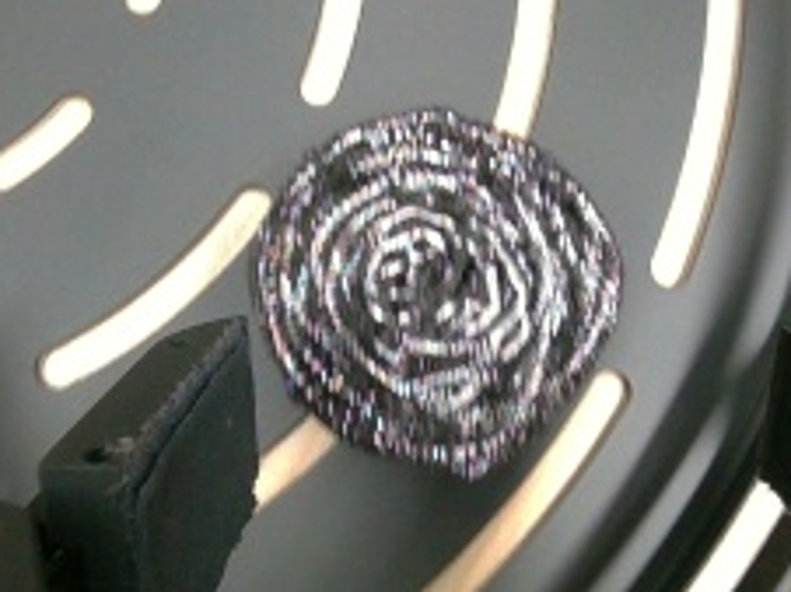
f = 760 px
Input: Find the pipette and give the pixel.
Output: no pipette visible
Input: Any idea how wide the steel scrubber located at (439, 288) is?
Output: 55 millimetres
